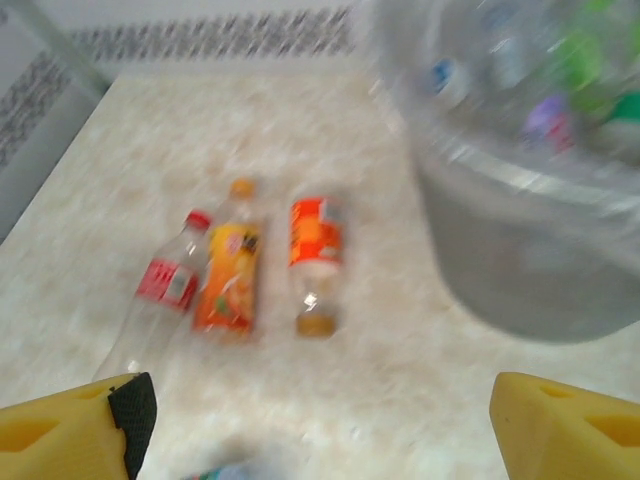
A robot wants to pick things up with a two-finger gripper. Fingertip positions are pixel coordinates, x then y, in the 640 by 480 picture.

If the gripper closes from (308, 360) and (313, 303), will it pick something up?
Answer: Yes

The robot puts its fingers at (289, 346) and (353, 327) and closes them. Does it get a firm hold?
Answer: Yes

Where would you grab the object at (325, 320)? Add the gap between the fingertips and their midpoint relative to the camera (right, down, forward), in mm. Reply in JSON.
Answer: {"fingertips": [[313, 357], [324, 306]], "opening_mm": 56, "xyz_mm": [-1, 94, 423]}

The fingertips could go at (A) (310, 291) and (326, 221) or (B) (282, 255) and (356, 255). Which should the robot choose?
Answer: B

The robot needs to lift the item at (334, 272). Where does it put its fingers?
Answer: [[288, 242], [350, 238]]

